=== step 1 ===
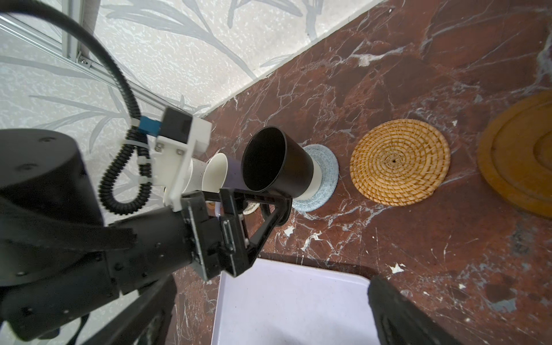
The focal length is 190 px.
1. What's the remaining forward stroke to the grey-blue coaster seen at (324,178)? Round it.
roughly 0.21m
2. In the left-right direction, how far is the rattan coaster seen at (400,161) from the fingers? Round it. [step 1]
right by 0.17m
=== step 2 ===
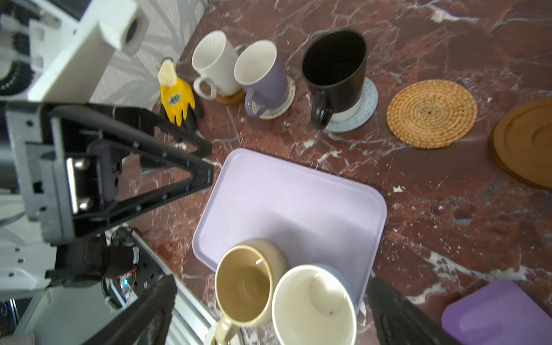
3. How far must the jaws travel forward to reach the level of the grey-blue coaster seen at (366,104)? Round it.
roughly 0.28m
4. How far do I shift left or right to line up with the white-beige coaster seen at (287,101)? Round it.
right by 0.05m
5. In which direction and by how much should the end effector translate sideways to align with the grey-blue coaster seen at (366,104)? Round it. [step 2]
right by 0.17m
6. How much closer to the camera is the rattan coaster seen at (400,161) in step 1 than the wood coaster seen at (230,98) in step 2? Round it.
0.23m
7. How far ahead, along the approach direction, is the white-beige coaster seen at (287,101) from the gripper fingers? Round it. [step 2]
roughly 0.36m
